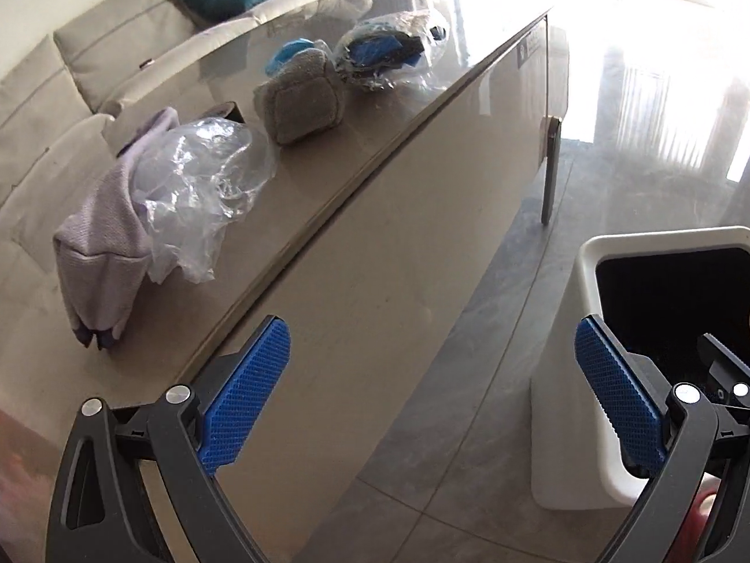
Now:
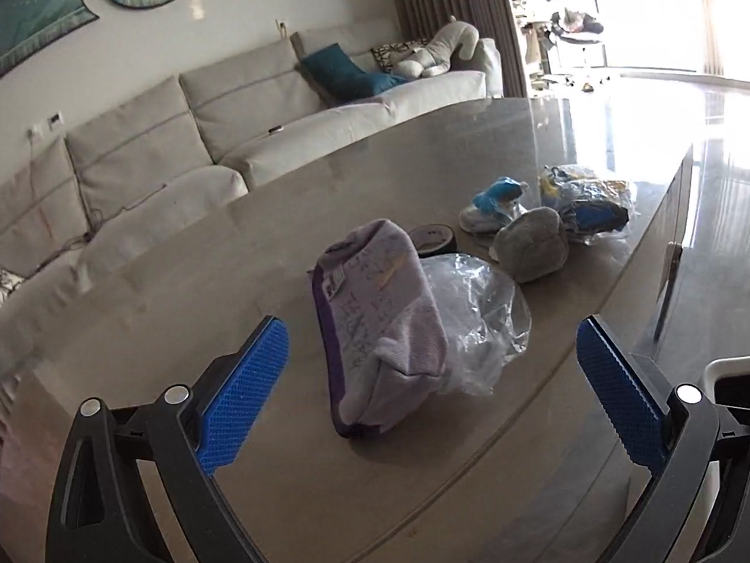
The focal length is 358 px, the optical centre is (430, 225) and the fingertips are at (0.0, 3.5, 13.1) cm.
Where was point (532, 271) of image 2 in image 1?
[295, 125]
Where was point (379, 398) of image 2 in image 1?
[74, 290]
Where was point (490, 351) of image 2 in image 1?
[199, 219]
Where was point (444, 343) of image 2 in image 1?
[128, 211]
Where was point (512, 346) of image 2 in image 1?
[219, 209]
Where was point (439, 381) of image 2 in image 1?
[140, 263]
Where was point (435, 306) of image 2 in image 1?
[126, 171]
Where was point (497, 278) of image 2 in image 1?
[240, 135]
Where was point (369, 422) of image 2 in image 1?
[96, 326]
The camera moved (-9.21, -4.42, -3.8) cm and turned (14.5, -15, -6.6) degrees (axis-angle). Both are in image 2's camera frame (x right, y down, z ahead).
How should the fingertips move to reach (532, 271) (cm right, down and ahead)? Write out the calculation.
Same point in image 1: (295, 125)
Lens distortion: too large to triangulate
Depth by eye ~ 24.0 cm
Right of the camera ~ 7.1 cm
Down from the camera ~ 3.2 cm
Offset = (right, down, depth) - fingertips = (7.1, 3.2, 24.0) - (0.0, 3.5, 13.1) = (7.1, -0.3, 10.9) cm
Between the fingers? no
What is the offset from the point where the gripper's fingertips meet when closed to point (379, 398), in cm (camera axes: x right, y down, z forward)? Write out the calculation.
Same point in image 1: (74, 290)
Lens distortion: too large to triangulate
Depth by eye ~ 15.0 cm
Right of the camera ~ -2.4 cm
Down from the camera ~ 8.0 cm
Offset = (right, down, depth) - fingertips = (-2.4, 8.0, 15.0) - (0.0, 3.5, 13.1) = (-2.4, 4.5, 1.9) cm
Between the fingers? no
